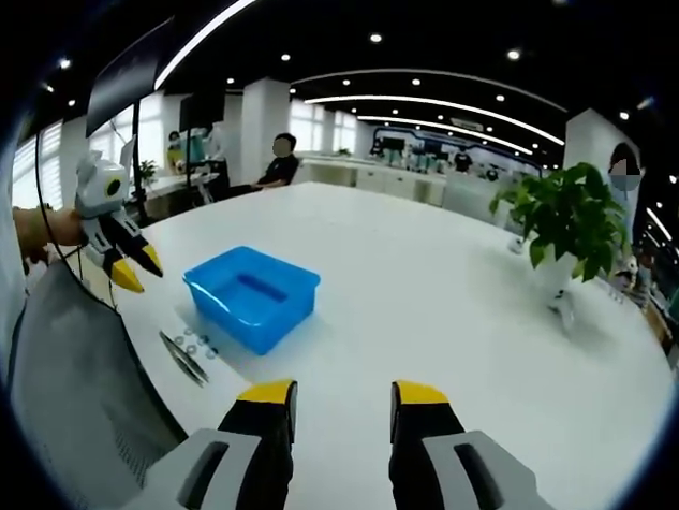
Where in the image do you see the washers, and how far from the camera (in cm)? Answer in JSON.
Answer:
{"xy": [191, 347], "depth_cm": 21.7}

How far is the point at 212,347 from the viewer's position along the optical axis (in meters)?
0.224

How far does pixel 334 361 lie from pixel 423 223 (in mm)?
617

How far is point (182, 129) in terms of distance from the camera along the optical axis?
139.9 cm

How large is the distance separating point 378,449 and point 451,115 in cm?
595.8

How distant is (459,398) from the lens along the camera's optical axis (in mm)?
183

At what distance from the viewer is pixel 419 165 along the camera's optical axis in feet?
15.787

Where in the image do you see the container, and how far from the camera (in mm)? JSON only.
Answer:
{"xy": [253, 291], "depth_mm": 324}

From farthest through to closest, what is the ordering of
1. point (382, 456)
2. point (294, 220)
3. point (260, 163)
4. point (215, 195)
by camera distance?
point (260, 163), point (215, 195), point (294, 220), point (382, 456)

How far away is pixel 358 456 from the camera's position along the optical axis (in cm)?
13.3

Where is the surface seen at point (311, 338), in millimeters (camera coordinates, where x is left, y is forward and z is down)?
(34, 260, 101)

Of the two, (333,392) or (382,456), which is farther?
(333,392)

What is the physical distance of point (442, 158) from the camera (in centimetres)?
457.7

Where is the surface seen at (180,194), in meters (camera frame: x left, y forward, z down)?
(1.772, 2.032, -0.707)

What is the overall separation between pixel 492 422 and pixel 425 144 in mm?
5651

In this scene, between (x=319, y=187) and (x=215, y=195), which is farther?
(x=215, y=195)

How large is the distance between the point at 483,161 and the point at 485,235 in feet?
16.323

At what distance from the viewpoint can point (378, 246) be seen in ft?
1.711

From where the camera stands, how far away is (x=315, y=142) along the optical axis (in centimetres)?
547.2
